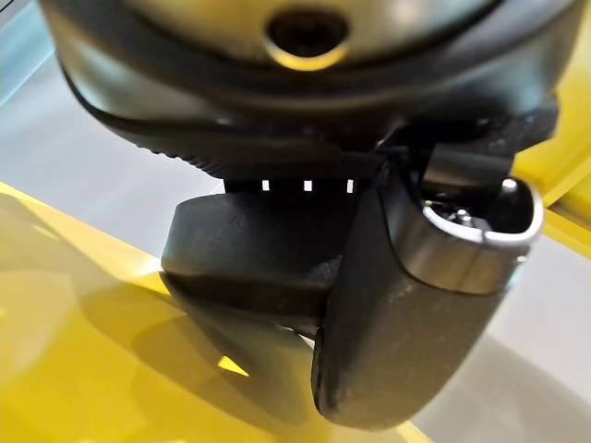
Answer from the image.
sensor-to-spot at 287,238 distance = 3.1 inches.
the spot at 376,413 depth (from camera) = 3.0 inches.
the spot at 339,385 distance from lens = 2.9 inches.
